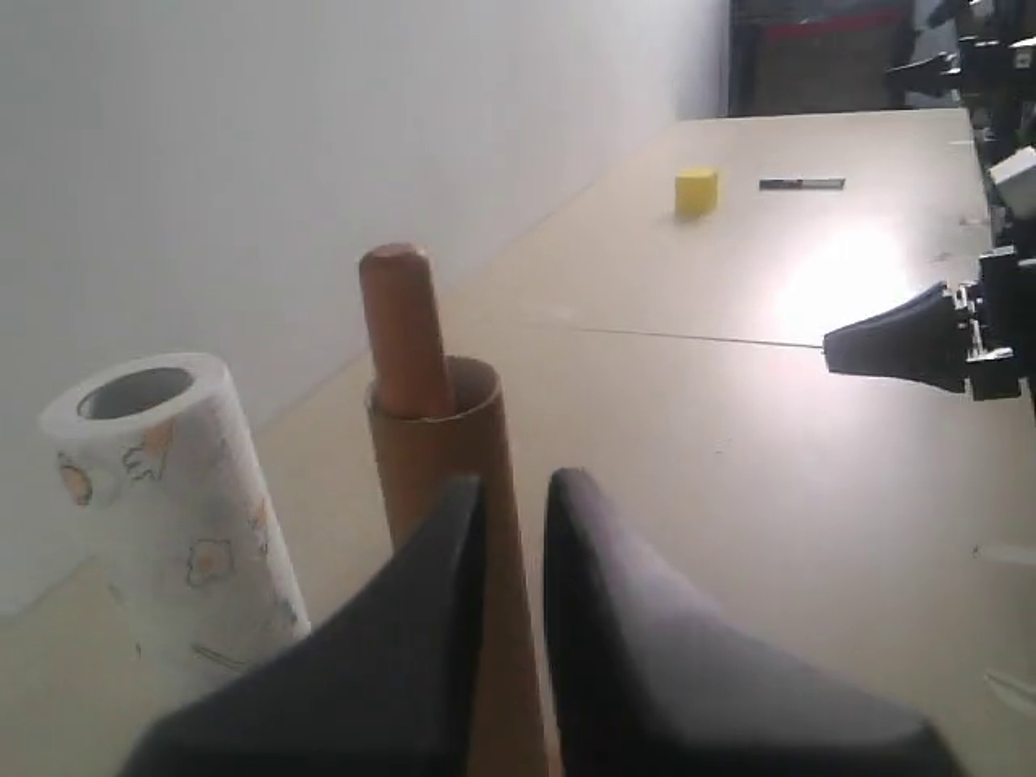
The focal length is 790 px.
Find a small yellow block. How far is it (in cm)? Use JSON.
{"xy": [695, 190], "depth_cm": 139.5}
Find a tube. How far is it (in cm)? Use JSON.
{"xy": [445, 436], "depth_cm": 26.9}
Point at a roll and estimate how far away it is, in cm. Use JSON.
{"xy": [170, 502], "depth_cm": 34.5}
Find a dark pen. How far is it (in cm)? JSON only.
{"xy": [802, 183], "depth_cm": 147.7}
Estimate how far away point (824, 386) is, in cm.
78.5
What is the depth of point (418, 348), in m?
0.259
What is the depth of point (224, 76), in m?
0.736
